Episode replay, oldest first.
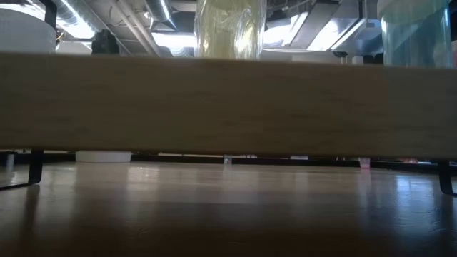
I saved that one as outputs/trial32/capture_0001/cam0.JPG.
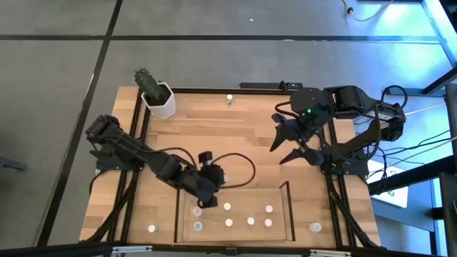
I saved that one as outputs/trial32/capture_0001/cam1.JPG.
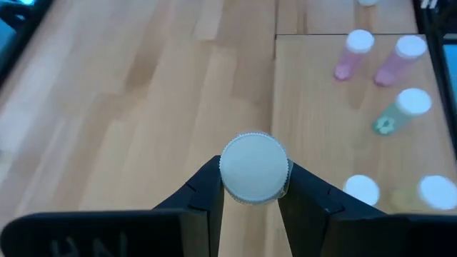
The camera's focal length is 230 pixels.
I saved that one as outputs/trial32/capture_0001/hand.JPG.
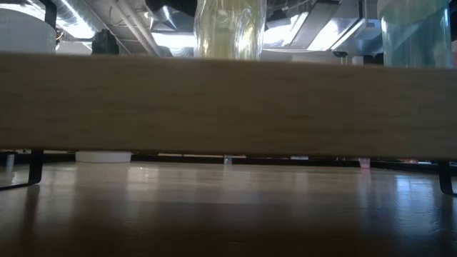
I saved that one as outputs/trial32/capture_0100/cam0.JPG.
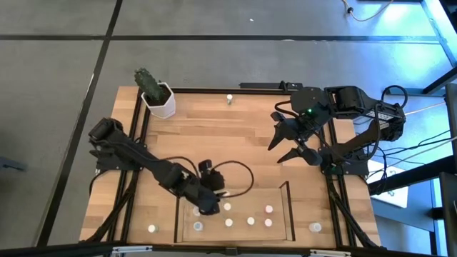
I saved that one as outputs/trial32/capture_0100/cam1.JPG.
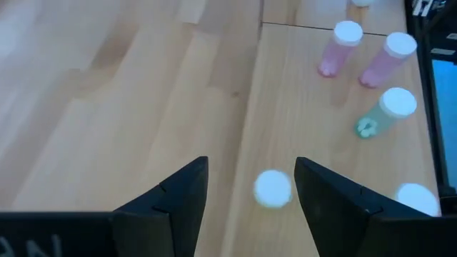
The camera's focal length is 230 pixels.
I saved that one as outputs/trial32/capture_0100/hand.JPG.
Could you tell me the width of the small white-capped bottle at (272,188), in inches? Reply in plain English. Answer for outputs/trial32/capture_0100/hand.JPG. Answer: 1.1 in
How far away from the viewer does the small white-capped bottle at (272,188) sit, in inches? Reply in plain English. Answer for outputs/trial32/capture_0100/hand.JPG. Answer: Close to 6.6 in.
